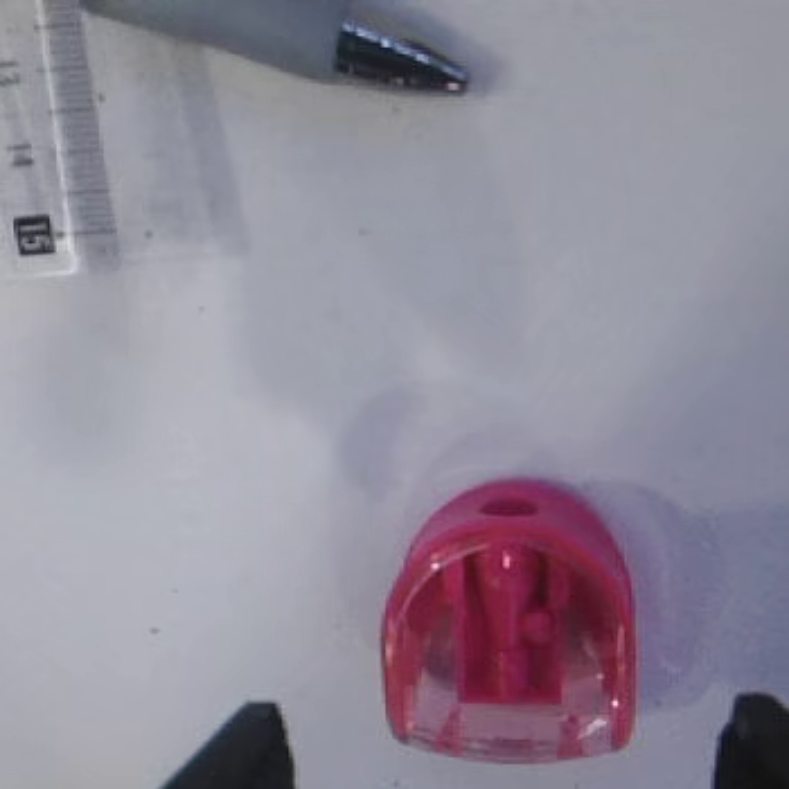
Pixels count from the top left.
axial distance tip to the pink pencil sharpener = 3.4 centimeters
